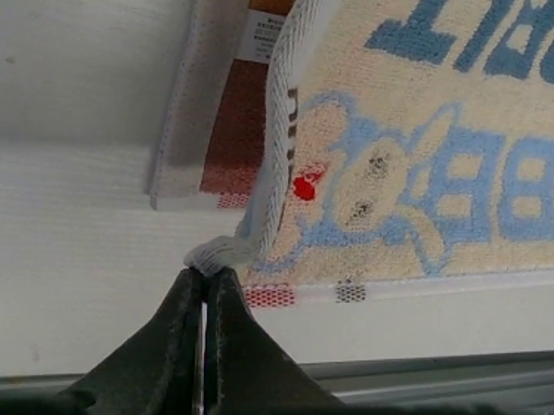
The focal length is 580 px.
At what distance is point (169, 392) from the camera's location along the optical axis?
0.074m

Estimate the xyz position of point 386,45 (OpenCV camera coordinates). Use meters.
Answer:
(0.030, -0.046, 0.161)

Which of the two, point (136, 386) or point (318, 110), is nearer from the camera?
point (136, 386)

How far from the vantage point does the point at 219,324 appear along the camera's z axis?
103 millimetres

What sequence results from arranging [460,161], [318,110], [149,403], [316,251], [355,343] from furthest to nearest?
[355,343]
[460,161]
[316,251]
[318,110]
[149,403]

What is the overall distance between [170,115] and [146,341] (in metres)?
0.091

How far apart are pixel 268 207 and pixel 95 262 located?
83 mm

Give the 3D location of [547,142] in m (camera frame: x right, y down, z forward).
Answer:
(0.105, -0.026, 0.229)

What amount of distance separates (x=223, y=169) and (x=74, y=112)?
0.053m

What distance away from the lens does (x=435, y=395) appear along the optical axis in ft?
1.202

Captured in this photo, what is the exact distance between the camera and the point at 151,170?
0.595ft

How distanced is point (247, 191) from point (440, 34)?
0.080 meters

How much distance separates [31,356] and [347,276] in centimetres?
12.4

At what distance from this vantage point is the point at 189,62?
0.530ft

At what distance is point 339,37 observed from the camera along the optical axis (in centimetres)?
15.2

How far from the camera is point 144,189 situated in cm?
18.5

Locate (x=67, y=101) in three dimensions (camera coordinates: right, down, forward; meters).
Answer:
(-0.058, -0.030, 0.155)

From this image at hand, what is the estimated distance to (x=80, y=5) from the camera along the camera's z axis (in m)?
0.140

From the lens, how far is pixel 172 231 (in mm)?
202

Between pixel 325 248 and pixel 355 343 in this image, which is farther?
pixel 355 343

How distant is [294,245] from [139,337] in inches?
3.48

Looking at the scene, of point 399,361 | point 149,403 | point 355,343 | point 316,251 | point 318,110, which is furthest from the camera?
point 399,361

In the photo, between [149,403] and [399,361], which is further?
[399,361]
